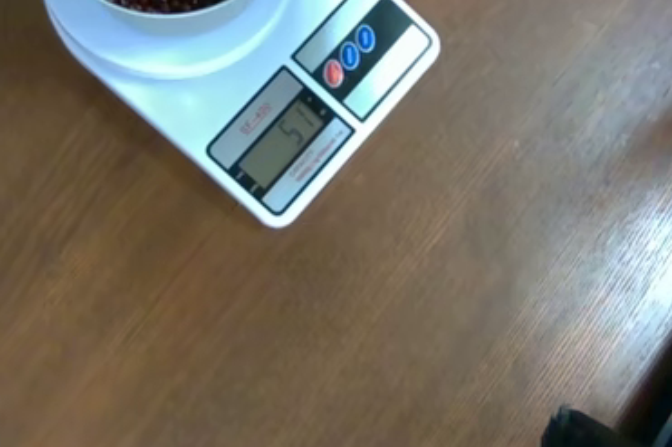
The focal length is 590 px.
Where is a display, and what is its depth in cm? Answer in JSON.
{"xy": [297, 127], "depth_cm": 33.2}
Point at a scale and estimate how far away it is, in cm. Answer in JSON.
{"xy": [268, 91], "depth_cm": 33.1}
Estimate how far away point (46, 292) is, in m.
0.330
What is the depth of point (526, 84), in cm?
36.2
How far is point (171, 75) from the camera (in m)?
0.317
